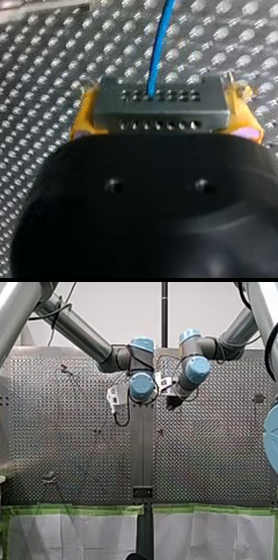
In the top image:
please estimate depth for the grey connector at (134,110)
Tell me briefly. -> Looks like 12.3 cm.
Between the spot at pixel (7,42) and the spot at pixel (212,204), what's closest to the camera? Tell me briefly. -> The spot at pixel (212,204), it seems.
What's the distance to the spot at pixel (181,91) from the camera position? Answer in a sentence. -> Its depth is about 13.2 cm.
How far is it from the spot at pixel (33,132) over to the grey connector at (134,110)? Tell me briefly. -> Just about 30.5 cm.
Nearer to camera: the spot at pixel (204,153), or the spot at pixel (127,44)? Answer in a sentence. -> The spot at pixel (204,153) is in front.
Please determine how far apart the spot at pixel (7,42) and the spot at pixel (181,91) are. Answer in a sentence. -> My estimate is 28.8 cm.
